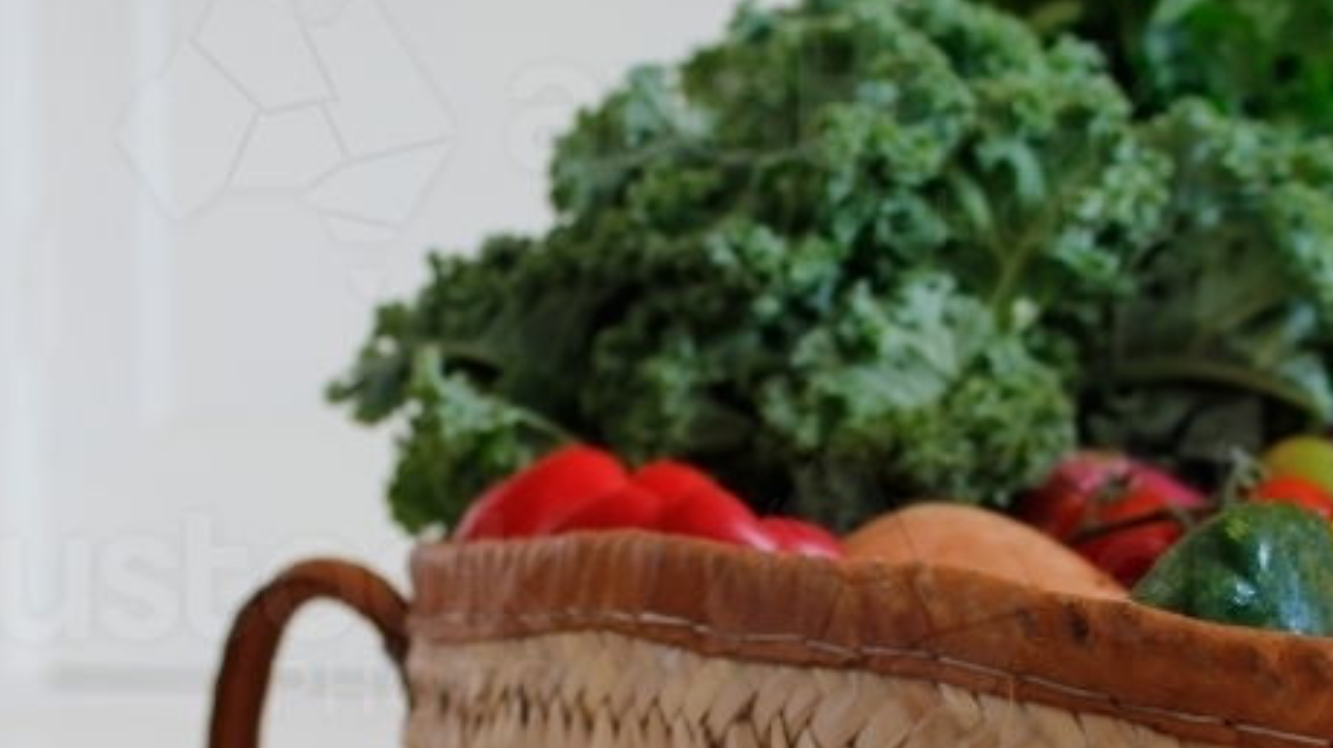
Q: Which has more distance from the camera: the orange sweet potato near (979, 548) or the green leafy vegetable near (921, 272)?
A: green leafy vegetable
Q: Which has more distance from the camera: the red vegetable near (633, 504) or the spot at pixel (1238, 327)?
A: spot at pixel (1238, 327)
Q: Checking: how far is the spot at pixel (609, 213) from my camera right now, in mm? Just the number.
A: 1233
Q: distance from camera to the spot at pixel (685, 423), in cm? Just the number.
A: 120.6
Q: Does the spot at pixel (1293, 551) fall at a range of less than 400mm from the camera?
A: no
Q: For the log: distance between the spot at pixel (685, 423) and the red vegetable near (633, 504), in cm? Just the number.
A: 14.9
